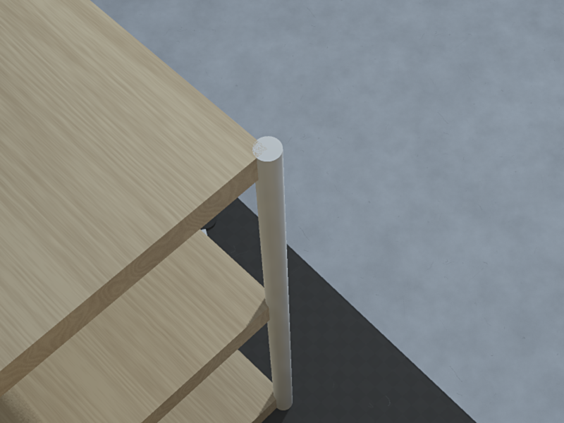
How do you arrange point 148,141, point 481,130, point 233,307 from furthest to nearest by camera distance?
point 481,130, point 233,307, point 148,141

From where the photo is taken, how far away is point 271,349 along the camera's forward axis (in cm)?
60.3

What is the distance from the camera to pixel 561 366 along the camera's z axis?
1.40m

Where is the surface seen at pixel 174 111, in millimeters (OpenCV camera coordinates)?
(-47, -43, 432)

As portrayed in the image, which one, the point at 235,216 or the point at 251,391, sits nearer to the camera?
the point at 251,391

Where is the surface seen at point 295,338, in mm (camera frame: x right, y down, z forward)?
(9, 92, 719)

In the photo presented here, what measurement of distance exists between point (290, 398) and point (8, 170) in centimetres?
32.1

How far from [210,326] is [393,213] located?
1016 mm

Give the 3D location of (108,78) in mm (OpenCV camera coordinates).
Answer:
(-77, -59, 442)

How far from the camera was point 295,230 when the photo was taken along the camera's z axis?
4.999ft

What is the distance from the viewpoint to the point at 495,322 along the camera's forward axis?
1440 mm

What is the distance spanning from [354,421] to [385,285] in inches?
31.29

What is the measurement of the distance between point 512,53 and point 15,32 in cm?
134.5

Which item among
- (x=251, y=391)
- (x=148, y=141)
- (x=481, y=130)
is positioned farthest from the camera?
(x=481, y=130)

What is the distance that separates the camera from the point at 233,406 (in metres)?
0.68

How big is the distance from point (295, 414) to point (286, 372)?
7.0 centimetres

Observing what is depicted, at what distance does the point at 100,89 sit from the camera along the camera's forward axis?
17.27 inches

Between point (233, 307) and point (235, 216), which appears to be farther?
point (235, 216)

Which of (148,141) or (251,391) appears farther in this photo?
(251,391)

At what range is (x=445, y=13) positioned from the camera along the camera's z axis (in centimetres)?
173.4

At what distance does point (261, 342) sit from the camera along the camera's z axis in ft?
2.35

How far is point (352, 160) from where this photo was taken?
158.6cm

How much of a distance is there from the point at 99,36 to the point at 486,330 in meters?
1.08
